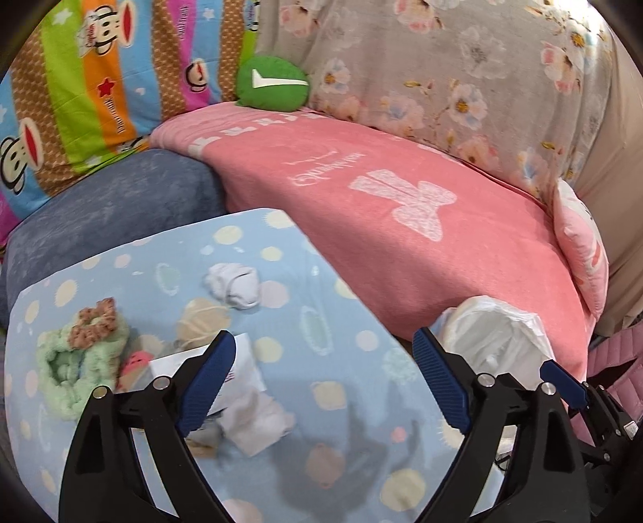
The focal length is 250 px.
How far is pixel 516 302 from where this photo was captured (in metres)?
0.336

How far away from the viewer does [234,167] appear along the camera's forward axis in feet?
1.810

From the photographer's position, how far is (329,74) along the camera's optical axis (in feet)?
2.821

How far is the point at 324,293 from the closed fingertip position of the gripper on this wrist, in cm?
21.7

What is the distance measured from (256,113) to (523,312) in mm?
1079

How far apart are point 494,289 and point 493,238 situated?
176 millimetres

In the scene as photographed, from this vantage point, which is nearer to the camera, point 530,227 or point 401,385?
point 401,385

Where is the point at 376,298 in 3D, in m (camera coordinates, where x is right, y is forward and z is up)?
(0.108, 0.481, -0.074)

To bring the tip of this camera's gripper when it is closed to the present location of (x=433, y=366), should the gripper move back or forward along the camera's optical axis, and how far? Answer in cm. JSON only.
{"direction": "back", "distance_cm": 4.1}

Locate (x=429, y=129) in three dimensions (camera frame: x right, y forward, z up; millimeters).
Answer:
(427, 821, 526)

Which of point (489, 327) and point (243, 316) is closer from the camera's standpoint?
point (243, 316)

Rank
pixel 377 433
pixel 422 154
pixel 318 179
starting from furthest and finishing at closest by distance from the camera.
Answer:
pixel 422 154, pixel 318 179, pixel 377 433

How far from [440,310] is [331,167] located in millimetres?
396

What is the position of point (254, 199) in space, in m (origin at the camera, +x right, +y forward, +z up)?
(-0.159, 0.559, 0.147)

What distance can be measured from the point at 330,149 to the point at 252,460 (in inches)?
28.03

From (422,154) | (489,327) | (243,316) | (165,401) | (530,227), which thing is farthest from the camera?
(422,154)

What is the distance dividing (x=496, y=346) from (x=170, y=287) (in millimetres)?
567

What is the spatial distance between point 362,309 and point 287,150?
0.470 m

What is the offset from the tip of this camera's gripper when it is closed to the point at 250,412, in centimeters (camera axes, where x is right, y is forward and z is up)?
(-6.5, 5.8, -10.2)

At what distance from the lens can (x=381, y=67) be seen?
739 mm

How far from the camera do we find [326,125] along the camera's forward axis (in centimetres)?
86.0

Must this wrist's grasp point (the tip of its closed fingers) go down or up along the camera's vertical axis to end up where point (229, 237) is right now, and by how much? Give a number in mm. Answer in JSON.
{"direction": "up", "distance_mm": 76}

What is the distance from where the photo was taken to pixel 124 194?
18.94 inches

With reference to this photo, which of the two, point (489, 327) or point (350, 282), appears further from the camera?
point (350, 282)

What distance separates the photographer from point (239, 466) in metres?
0.169

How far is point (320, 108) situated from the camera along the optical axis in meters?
1.024

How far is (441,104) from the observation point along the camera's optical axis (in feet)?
2.353
